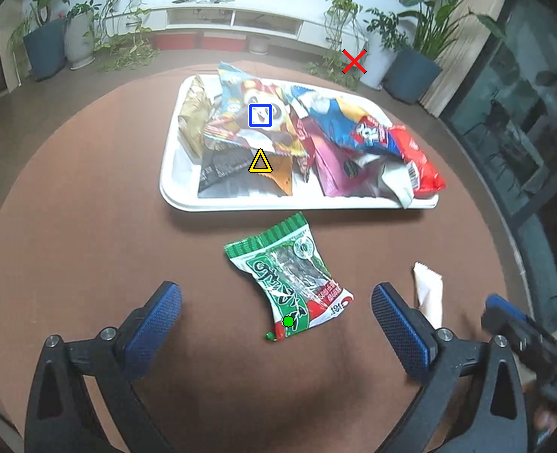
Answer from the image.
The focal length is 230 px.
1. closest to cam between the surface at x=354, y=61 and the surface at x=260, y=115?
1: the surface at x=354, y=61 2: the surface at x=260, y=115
2
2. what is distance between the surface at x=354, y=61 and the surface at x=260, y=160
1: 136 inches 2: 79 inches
2
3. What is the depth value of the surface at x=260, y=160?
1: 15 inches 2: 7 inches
2
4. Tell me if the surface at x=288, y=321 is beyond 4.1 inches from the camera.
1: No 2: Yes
2
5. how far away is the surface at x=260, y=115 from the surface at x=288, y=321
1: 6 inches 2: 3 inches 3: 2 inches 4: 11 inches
1
